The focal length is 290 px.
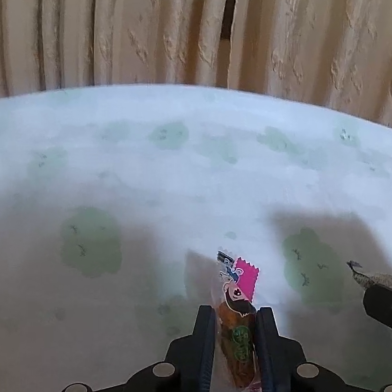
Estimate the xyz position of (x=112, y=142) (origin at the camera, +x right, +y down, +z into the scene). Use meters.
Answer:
(-0.090, -0.059, 0.299)

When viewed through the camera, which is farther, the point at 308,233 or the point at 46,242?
the point at 308,233

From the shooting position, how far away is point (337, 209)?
23.3 centimetres

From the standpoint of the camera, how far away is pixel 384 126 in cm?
38.0

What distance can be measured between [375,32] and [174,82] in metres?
0.640

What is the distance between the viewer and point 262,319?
98 mm

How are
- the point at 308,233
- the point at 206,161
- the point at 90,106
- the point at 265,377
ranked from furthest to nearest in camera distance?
the point at 90,106
the point at 206,161
the point at 308,233
the point at 265,377

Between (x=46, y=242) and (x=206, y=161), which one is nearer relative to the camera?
(x=46, y=242)

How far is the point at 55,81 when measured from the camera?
2.425 ft

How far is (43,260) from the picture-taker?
0.171 m

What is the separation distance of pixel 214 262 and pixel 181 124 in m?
0.205

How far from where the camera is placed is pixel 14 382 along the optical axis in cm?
10.4

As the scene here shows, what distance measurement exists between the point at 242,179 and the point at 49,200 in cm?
16.9

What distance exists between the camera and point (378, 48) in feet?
2.266

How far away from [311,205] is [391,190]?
4.94 inches

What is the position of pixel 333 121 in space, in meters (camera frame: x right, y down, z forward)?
(0.191, -0.112, 0.368)

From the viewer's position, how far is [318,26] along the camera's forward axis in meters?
0.684
